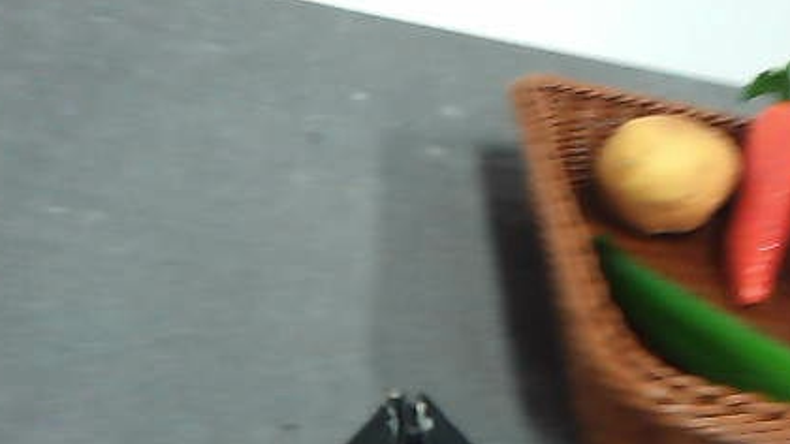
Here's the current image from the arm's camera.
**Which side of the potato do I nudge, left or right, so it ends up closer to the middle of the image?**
right

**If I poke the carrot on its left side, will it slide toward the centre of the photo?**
no

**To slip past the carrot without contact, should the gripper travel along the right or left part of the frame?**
left

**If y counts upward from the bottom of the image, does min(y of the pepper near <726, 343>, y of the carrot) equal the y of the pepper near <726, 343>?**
yes

